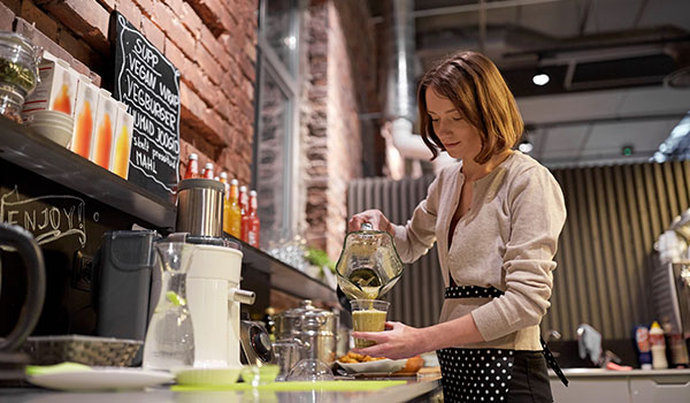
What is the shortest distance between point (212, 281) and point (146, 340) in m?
0.18

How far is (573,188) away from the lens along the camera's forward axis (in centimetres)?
519

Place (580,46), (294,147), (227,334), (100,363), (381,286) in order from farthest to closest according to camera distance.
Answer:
(580,46), (294,147), (381,286), (227,334), (100,363)

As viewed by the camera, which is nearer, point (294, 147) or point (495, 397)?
point (495, 397)

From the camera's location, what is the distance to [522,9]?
6199 millimetres

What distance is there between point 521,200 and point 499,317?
29 cm

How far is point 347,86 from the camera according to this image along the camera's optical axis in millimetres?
5676

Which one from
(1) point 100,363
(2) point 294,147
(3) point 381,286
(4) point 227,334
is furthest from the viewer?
(2) point 294,147

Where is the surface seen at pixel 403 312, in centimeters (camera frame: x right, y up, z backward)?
(48, -92, -509)

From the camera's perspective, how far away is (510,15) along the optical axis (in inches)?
249

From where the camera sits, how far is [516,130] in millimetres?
1634

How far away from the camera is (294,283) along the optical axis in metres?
3.08

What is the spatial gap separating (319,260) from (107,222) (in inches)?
79.0

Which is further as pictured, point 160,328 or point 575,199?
point 575,199

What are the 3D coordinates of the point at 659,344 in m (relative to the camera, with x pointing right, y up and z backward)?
(2.14, -0.97, -4.17)

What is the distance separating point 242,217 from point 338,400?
1613mm

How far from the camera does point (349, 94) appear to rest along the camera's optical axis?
5.74m

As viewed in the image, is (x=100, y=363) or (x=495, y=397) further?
(x=495, y=397)

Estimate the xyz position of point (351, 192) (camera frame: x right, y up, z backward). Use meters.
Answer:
(0.05, 0.07, -5.33)

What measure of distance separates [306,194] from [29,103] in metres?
3.31

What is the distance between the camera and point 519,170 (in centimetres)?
154

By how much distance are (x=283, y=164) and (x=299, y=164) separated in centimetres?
15

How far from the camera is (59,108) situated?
4.48 feet
